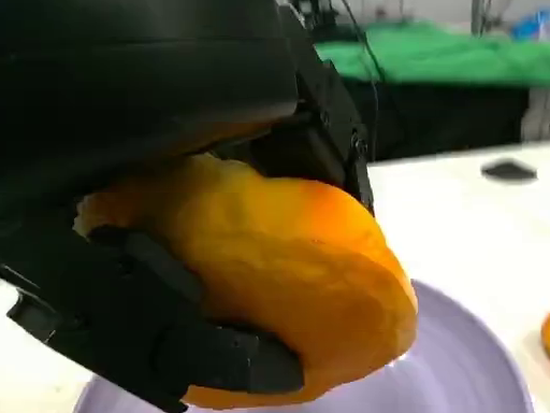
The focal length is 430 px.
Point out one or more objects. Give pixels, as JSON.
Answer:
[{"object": "bread", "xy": [278, 275]}]

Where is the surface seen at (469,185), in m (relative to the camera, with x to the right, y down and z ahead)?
(0.213, -0.023, 0.450)

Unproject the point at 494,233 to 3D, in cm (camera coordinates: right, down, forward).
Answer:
(18.8, 2.3, 34.9)

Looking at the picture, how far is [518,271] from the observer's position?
0.296 metres

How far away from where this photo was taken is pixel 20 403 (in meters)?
0.226

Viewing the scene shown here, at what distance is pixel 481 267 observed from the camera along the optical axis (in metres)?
0.307

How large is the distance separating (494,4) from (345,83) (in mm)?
791

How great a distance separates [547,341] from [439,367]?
0.206 ft

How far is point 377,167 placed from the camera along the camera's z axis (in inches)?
20.52

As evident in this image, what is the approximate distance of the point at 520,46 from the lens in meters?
0.709

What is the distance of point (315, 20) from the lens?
1149mm

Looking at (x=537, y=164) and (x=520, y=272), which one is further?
(x=537, y=164)

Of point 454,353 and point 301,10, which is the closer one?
point 454,353

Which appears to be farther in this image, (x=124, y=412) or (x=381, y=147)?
(x=381, y=147)

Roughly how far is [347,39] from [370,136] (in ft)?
1.193

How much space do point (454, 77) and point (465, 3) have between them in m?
1.356

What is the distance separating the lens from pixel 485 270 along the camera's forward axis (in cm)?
30.2

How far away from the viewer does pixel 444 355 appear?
0.707ft
